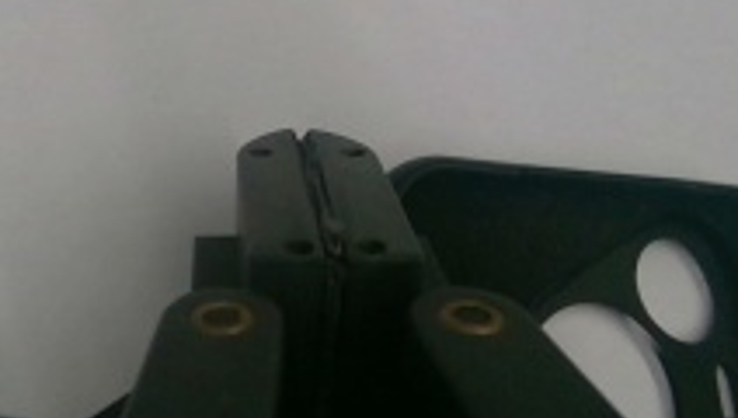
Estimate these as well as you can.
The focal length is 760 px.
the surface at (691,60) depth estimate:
16.6 cm
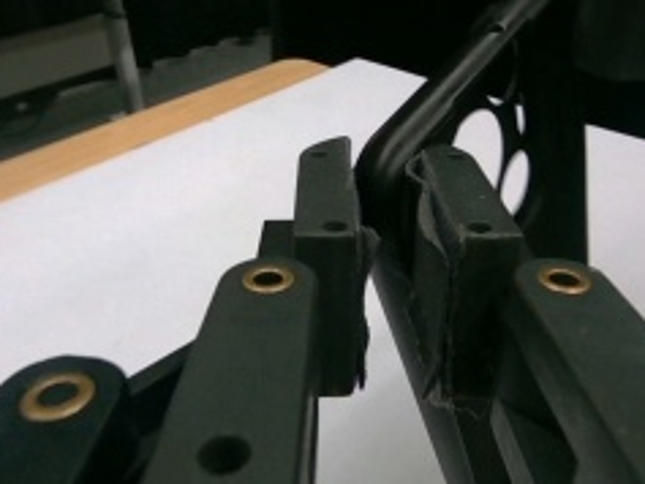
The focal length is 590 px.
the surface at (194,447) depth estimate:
5.3 cm
